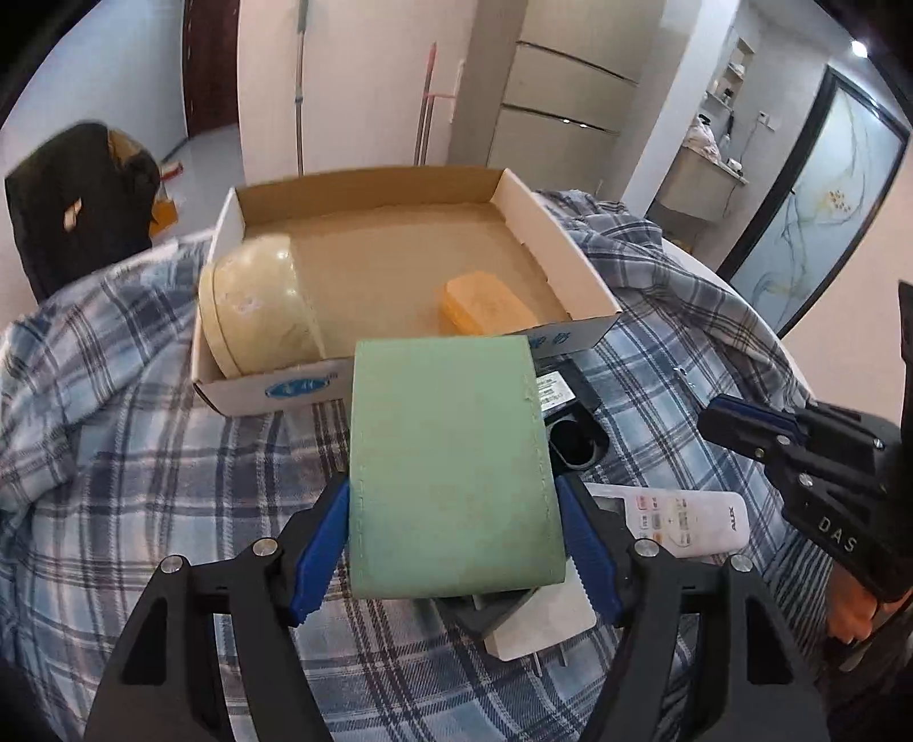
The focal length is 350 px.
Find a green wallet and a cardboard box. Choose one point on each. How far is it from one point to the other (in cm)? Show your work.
Green wallet: pixel (450, 462), depth ~ 11.5 cm
Cardboard box: pixel (569, 251), depth ~ 23.3 cm
Difference across the image ~ 14.9 cm
Depth difference = 23.3 - 11.5 = 11.8 cm
Straight-line distance = sqrt(difference across the image**2 + depth difference**2) = sqrt(14.9**2 + 11.8**2) = 19.0 cm
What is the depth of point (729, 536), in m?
0.151
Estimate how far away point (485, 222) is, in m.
0.289
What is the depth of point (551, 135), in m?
1.004
